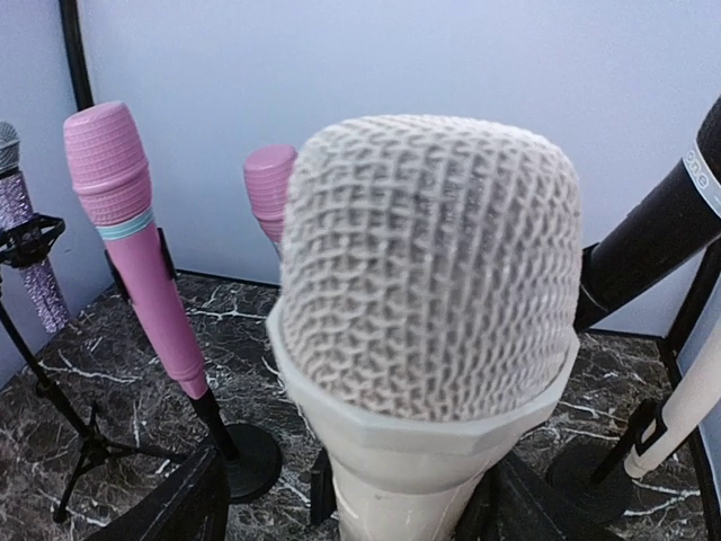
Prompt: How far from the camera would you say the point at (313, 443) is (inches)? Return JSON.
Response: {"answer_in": 17.3}

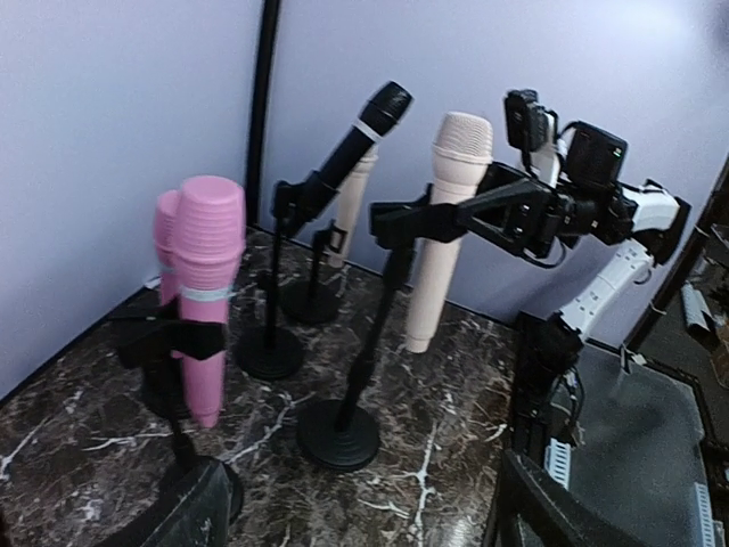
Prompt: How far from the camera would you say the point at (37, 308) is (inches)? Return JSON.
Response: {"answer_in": 18.9}

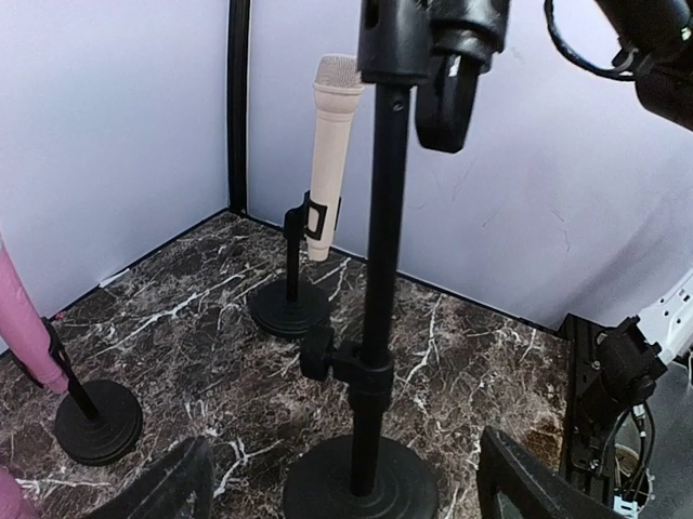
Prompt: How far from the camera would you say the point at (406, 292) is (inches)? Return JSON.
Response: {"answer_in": 23.4}

